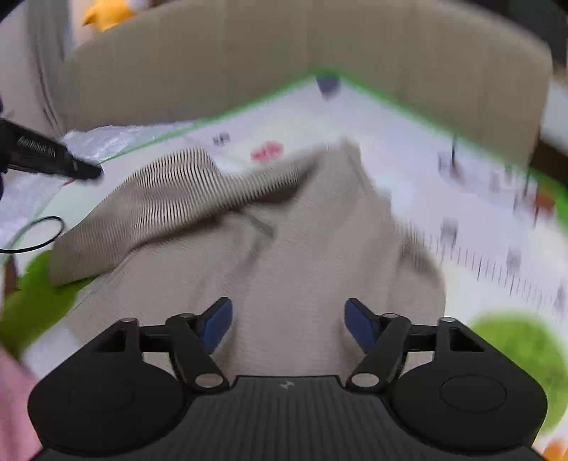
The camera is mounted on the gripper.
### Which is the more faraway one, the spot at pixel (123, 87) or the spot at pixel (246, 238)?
The spot at pixel (123, 87)

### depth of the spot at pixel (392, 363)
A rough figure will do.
6 centimetres

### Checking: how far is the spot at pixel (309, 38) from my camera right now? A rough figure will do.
40 centimetres

